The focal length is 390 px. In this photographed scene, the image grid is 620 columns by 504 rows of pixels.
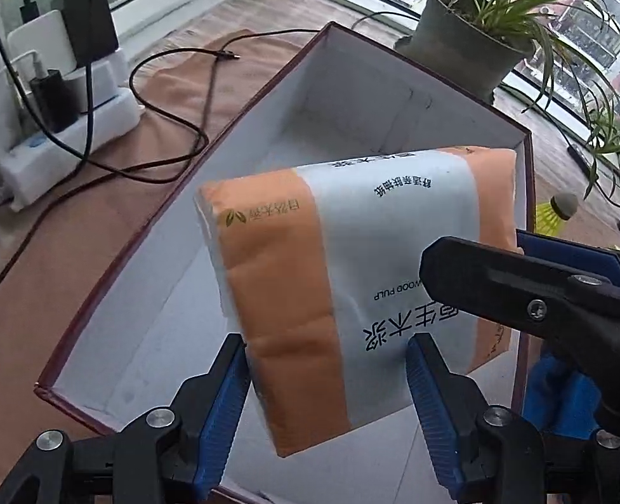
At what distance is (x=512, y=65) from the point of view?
0.369 m

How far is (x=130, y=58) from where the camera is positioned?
328 mm

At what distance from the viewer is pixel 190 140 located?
30.0 centimetres

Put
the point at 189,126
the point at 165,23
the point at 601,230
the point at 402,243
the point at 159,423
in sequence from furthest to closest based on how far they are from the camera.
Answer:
1. the point at 601,230
2. the point at 165,23
3. the point at 189,126
4. the point at 402,243
5. the point at 159,423

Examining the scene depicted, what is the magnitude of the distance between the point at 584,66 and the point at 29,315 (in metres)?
0.734

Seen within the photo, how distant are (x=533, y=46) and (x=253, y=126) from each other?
1.203ft

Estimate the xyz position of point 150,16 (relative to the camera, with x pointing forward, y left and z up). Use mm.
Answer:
(349, 181, 257)

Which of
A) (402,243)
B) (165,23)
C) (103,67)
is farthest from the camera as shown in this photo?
(165,23)

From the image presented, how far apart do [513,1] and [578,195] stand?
0.275 m

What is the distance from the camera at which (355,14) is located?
0.505 meters

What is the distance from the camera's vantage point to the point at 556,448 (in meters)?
0.063

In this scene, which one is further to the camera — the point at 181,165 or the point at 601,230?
the point at 601,230

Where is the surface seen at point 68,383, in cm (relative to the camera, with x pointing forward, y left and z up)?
(12.7, 9.6, -5.2)

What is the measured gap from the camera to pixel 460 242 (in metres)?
0.095

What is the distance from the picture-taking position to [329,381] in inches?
4.25

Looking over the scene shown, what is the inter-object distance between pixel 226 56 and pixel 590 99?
1.883ft

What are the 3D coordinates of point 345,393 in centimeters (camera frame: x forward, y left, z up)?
(11.1, -1.0, -4.2)

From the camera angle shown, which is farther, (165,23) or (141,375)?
(165,23)

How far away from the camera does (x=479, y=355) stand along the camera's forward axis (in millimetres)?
136

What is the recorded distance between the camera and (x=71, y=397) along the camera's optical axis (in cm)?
13.0

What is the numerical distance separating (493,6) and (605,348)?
0.469 m

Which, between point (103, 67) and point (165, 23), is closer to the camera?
point (103, 67)

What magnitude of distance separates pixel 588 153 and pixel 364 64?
0.490 metres
